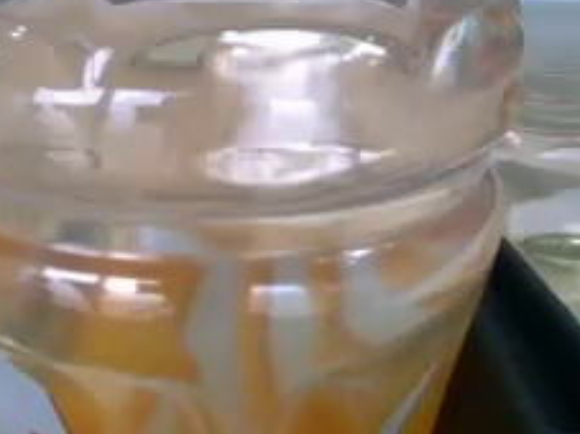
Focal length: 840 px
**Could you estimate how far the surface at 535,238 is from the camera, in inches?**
The camera is 6.7 inches from the surface at 535,238.

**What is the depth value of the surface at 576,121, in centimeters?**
About 16.9 centimeters from the camera.

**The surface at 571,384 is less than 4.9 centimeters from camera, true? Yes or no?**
No.

